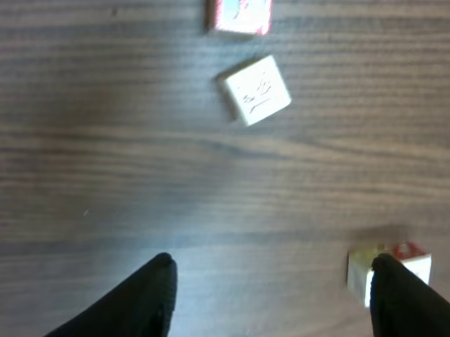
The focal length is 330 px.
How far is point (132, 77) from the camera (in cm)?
19.2
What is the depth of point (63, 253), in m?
0.21
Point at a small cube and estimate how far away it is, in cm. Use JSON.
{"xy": [255, 86], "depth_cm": 18.5}
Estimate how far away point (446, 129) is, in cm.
27.2
